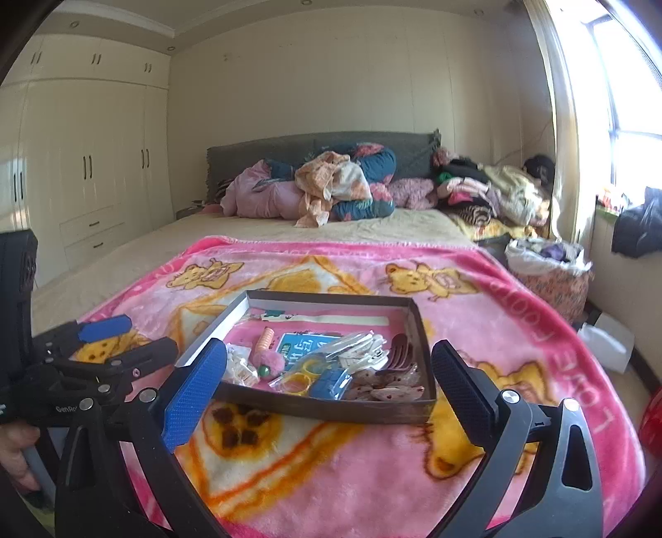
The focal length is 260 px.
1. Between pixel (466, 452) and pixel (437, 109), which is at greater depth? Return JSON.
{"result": "pixel (437, 109)"}
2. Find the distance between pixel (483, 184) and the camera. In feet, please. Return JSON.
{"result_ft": 4.7}
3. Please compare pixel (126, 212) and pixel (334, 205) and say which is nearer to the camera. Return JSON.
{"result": "pixel (334, 205)"}
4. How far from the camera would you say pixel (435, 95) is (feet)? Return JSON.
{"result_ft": 5.9}
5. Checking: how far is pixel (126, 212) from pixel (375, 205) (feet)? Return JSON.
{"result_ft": 8.0}
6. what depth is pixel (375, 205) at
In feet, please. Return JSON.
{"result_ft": 4.1}
